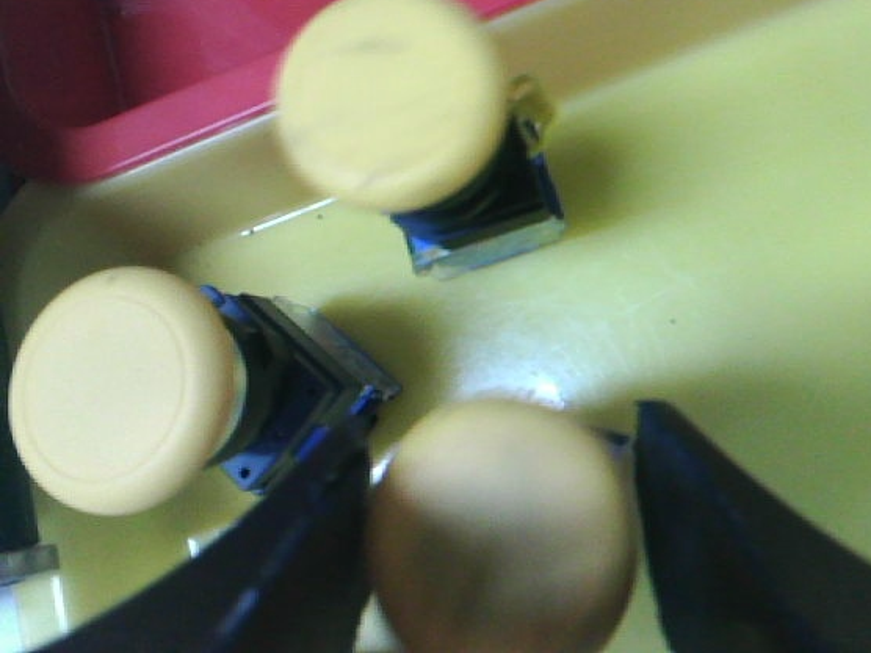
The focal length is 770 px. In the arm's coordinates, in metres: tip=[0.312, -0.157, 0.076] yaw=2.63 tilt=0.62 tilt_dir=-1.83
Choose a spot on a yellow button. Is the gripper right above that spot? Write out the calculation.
Yellow button: at (502, 525)
Going straight down, the gripper lands at: (516, 470)
Gap right in the picture ≈ 0.003 m
Gap up in the picture ≈ -0.005 m
Picture right, in the arm's axes = (cos(yaw), sin(yaw)) = (cos(2.63), sin(2.63)) = (-0.872, 0.490)
Picture up, in the arm's axes = (-sin(yaw), cos(yaw)) = (-0.490, -0.872)
Move = gap right × picture right + gap up × picture up = 0.003 × (-0.872, 0.490) + (-0.005) × (-0.490, -0.872) = (0.000, 0.006) m
Goal = tip + move = (0.312, -0.157) + (0.000, 0.006) = (0.312, -0.151) m
Length of the move = √(0.000² + 0.006²) = 0.006 m
Lined up (within 0.02 m)? 0.006 < 0.02, so yes
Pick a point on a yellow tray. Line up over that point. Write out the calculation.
Yellow tray: at (815, 245)
Going straight down, the gripper lands at: (516, 470)
Gap right in the picture ≈ 0.060 m
Gap up in the picture ≈ 0.047 m
Picture right, in the arm's axes = (cos(yaw), sin(yaw)) = (cos(2.63), sin(2.63)) = (-0.872, 0.490)
Picture up, in the arm's axes = (-sin(yaw), cos(yaw)) = (-0.490, -0.872)
Move = gap right × picture right + gap up × picture up = 0.060 × (-0.872, 0.490) + 0.047 × (-0.490, -0.872) = (-0.075, -0.012) m
Goal = tip + move = (0.312, -0.157) + (-0.075, -0.012) = (0.237, -0.169) m
Length of the move = √((-0.075)² + (-0.012)²) = 0.076 m
Already lined up (within 0.02 m)? 0.076 ≥ 0.02, so no
